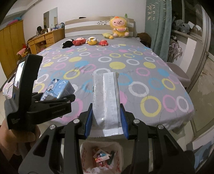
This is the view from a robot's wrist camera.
Not the pixel distance, the real one: how far is the trash bin seen at <120, 148> from the wooden desk seen at <44, 38>? Reply in plain English. Answer: approx 98.7 inches
What's the grasp width for the white-and-silver wrapper seen at <106, 99>? Reply in plain English. Answer: About 1.4 inches across.
